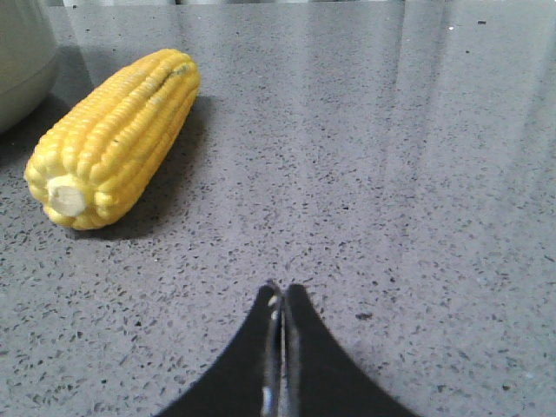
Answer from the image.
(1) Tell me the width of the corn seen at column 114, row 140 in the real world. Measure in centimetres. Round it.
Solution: 5 centimetres
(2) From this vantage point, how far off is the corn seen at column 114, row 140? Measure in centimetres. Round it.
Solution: 19 centimetres
